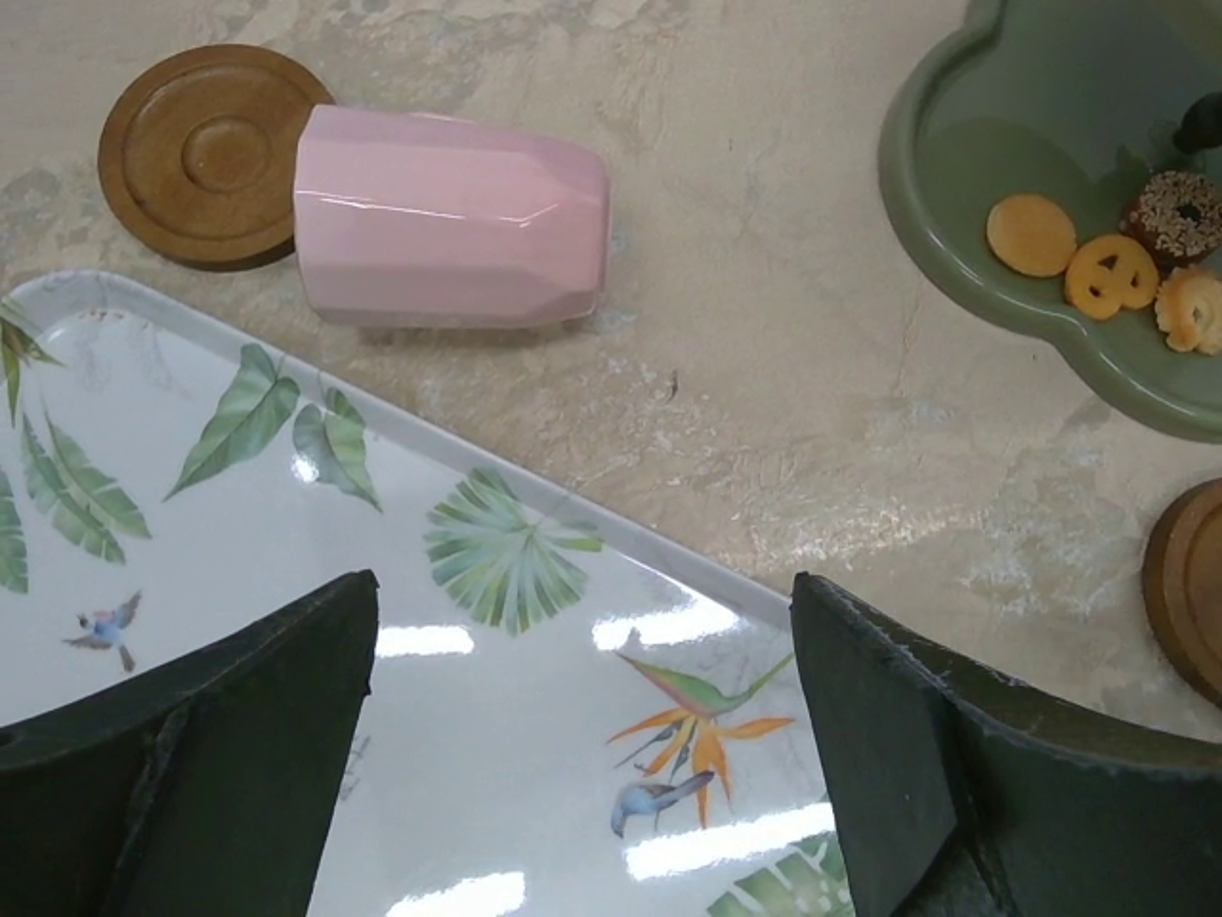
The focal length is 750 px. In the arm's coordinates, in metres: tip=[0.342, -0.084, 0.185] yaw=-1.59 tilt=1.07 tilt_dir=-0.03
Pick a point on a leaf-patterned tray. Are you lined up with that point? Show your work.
Leaf-patterned tray: at (587, 744)
Going straight down, the gripper lands at: (589, 613)
Offset right in the picture ≈ 0.000 m
Offset up in the picture ≈ -0.051 m
Picture right, in the arm's axes = (cos(yaw), sin(yaw)) = (cos(-1.59), sin(-1.59)) = (-0.019, -1.000)
Picture up, in the arm's axes = (-sin(yaw), cos(yaw)) = (1.000, -0.019)
Move = offset right · picture right + offset up · picture up = 0.000 · (-0.019, -1.000) + (-0.051) · (1.000, -0.019) = (-0.051, 0.001) m
Goal = tip + move = (0.342, -0.084) + (-0.051, 0.001) = (0.291, -0.083) m
Distance to move = √((-0.051)² + 0.001²) = 0.051 m
Lined up (within 0.02 m)? 0.051 ≥ 0.02, so no
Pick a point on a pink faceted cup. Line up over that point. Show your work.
Pink faceted cup: at (434, 220)
Going straight down, the gripper lands at: (589, 613)
Offset right in the picture ≈ -0.056 m
Offset up in the picture ≈ 0.134 m
Picture right, in the arm's axes = (cos(yaw), sin(yaw)) = (cos(-1.59), sin(-1.59)) = (-0.019, -1.000)
Picture up, in the arm's axes = (-sin(yaw), cos(yaw)) = (1.000, -0.019)
Move = offset right · picture right + offset up · picture up = -0.056 · (-0.019, -1.000) + 0.134 · (1.000, -0.019) = (0.135, 0.053) m
Goal = tip + move = (0.342, -0.084) + (0.135, 0.053) = (0.477, -0.031) m
Distance to move = √(0.135² + 0.053²) = 0.145 m
Lined up to begin with (within 0.02 m)? 0.145 ≥ 0.02, so no
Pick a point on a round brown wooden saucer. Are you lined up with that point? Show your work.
Round brown wooden saucer: at (197, 151)
Going straight down, the gripper lands at: (589, 613)
Offset right in the picture ≈ -0.183 m
Offset up in the picture ≈ 0.206 m
Picture right, in the arm's axes = (cos(yaw), sin(yaw)) = (cos(-1.59), sin(-1.59)) = (-0.019, -1.000)
Picture up, in the arm's axes = (-sin(yaw), cos(yaw)) = (1.000, -0.019)
Move = offset right · picture right + offset up · picture up = -0.183 · (-0.019, -1.000) + 0.206 · (1.000, -0.019) = (0.209, 0.179) m
Goal = tip + move = (0.342, -0.084) + (0.209, 0.179) = (0.551, 0.095) m
Distance to move = √(0.209² + 0.179²) = 0.275 m
Lined up (within 0.02 m)? 0.275 ≥ 0.02, so no
